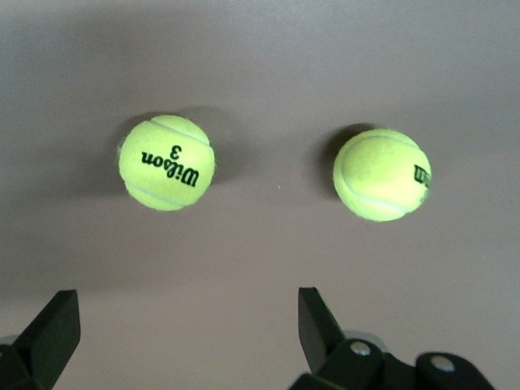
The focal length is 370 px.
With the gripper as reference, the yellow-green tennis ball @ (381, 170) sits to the right.
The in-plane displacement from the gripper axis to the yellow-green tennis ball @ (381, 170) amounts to 0.126 m right and 0.042 m up.
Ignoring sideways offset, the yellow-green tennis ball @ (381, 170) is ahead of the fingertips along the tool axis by 0.094 m.
